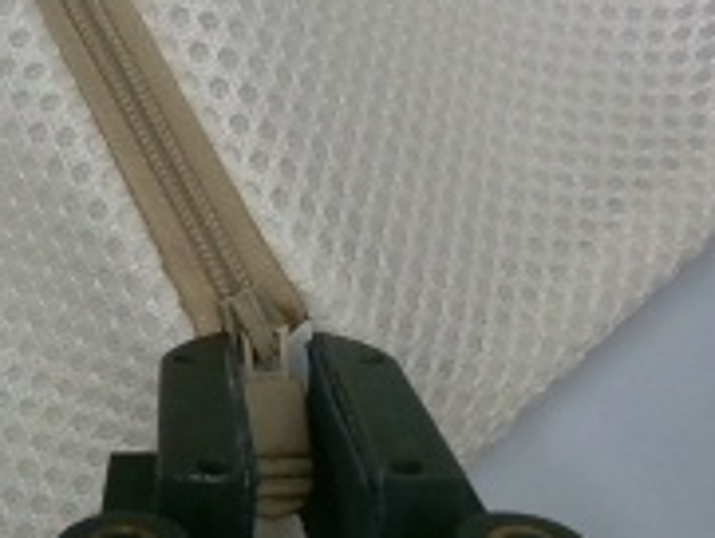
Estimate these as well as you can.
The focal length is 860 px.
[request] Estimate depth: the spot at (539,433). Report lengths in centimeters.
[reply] 13
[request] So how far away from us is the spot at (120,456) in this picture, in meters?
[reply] 0.08
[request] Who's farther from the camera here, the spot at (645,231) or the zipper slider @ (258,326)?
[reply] spot at (645,231)
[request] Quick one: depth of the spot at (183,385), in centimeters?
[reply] 9
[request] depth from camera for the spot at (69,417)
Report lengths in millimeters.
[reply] 97
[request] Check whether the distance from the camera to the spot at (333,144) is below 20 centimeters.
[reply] yes
